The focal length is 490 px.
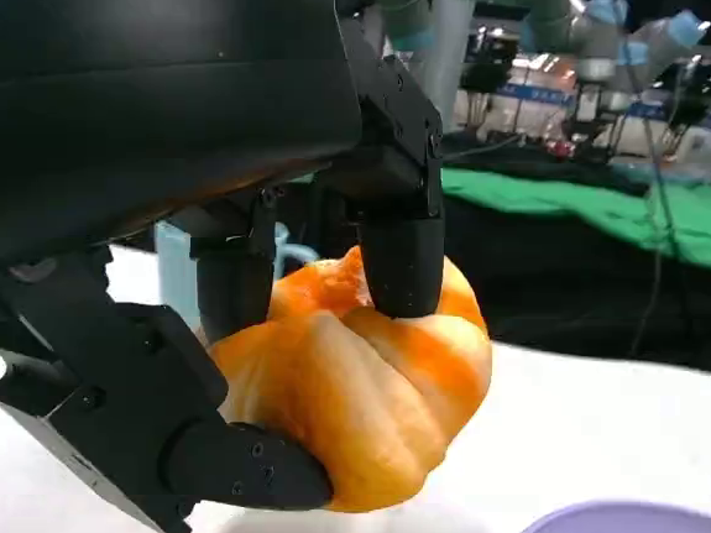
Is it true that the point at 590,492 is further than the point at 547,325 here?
No

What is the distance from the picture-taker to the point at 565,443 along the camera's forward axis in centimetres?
30.0

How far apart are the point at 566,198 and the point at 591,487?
457 mm

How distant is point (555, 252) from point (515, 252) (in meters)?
0.050

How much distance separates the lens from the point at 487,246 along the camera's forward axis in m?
0.623

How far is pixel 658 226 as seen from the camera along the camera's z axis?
597 millimetres

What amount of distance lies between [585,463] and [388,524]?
0.137 m

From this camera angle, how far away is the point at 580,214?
0.600m

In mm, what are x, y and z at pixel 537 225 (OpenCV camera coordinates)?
(230, -52, 611)

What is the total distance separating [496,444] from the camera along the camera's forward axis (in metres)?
0.291

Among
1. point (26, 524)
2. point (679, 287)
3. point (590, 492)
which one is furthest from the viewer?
point (679, 287)

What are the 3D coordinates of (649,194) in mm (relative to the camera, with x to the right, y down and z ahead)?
(492, -121, 797)

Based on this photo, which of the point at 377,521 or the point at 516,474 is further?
the point at 516,474

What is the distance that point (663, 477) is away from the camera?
10.98 inches

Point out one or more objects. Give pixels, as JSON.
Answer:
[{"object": "bread", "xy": [364, 390]}]

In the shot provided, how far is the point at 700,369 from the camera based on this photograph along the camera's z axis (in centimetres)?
57.9

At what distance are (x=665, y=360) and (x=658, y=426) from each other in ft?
0.988

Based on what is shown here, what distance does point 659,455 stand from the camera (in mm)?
300
